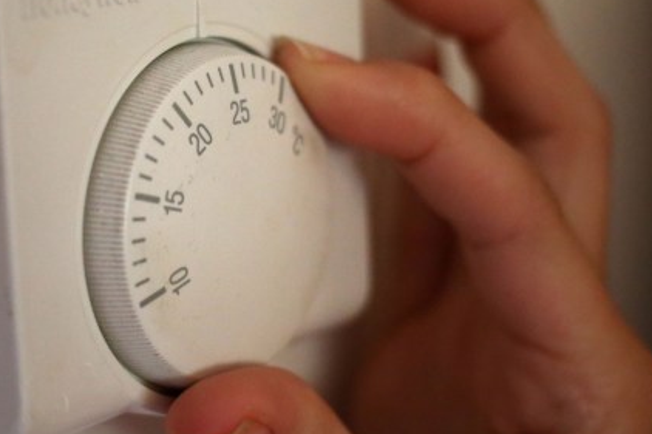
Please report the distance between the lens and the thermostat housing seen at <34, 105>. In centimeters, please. 27.6
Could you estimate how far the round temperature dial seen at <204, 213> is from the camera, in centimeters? 29.4
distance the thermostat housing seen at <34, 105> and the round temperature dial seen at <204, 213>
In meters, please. 0.032
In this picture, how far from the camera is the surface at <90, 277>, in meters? 0.287
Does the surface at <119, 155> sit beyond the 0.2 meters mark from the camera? yes
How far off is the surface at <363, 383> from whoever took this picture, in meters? 0.392
